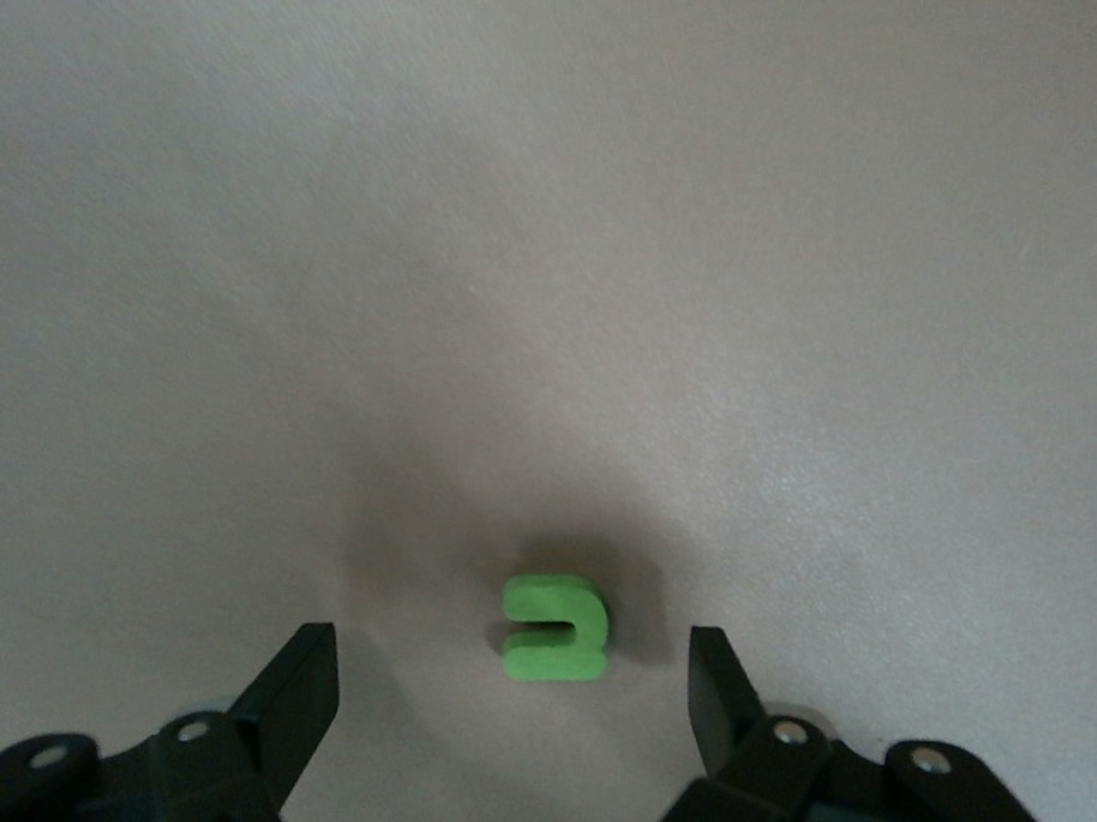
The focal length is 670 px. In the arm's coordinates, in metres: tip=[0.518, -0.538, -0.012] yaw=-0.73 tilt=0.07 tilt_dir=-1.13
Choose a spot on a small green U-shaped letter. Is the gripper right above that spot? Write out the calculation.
Small green U-shaped letter: pixel (590, 625)
Spot straight below the gripper: (512, 669)
Error right in the picture ≈ 0.018 m
Error up in the picture ≈ 0.016 m
Picture right, in the arm's axes = (cos(yaw), sin(yaw)) = (cos(-0.73), sin(-0.73)) = (0.745, -0.667)
Picture up, in the arm's axes = (-sin(yaw), cos(yaw)) = (0.667, 0.745)
Move = error right × picture right + error up × picture up = 0.018 × (0.745, -0.667) + 0.016 × (0.667, 0.745) = (0.024, 0.000) m
New position = tip + move = (0.518, -0.538) + (0.024, 0.000) = (0.542, -0.538) m
Distance to move = √(0.024² + 0.000²) = 0.024 m
Lined up (within 0.02 m)? 0.024 ≥ 0.02, so no
